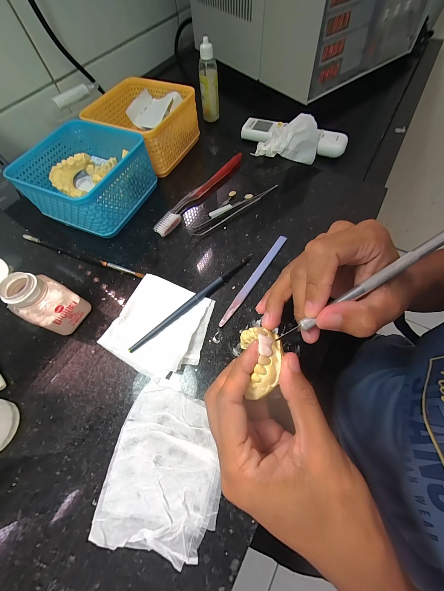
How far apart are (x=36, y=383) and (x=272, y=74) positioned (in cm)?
59.3

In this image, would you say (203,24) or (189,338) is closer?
(189,338)

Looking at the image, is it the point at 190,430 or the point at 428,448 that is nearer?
the point at 190,430

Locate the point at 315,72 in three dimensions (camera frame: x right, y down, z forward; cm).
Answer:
(15.8, -37.8, 36.2)

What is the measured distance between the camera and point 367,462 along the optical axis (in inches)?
11.52

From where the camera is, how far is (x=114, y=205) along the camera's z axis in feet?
0.868

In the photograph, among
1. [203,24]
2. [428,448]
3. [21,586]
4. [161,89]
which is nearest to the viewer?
[21,586]

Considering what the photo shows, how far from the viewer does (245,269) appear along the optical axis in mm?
254

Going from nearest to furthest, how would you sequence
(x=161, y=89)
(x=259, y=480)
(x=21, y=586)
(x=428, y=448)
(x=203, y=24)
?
(x=259, y=480) < (x=21, y=586) < (x=428, y=448) < (x=161, y=89) < (x=203, y=24)

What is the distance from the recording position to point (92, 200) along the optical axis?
0.778 feet

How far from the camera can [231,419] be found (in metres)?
0.130

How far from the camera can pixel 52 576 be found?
5.93 inches

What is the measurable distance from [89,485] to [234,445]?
0.139 metres

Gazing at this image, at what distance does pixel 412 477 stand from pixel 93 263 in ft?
1.427

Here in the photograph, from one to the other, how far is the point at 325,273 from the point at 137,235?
0.243 metres

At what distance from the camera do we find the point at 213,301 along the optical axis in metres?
0.232

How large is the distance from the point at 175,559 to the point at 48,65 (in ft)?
2.273

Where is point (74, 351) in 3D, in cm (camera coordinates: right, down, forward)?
(-15.1, 5.7, 22.0)

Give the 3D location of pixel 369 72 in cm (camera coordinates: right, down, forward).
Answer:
(29.1, -44.2, 42.4)

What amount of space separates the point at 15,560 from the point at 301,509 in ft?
0.692

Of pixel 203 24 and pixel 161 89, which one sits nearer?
pixel 161 89

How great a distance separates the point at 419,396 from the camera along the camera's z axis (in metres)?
0.245

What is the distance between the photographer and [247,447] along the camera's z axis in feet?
0.412
